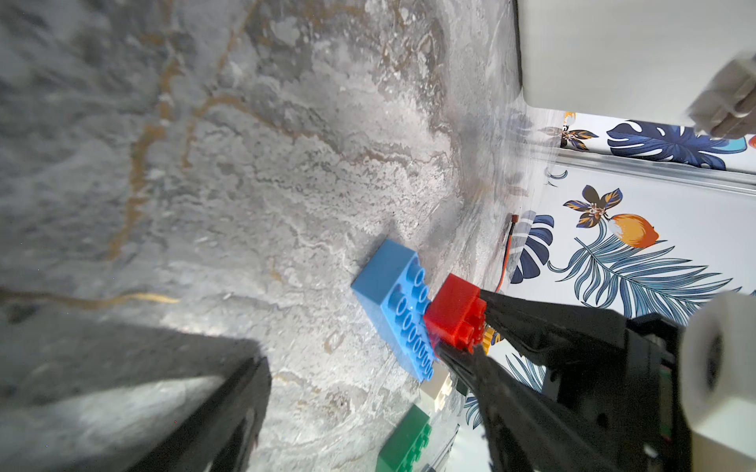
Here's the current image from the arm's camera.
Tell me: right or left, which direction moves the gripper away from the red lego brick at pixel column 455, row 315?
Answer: left
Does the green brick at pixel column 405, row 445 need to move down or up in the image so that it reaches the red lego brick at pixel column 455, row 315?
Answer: up
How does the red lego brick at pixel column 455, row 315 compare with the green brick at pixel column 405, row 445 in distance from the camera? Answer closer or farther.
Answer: closer
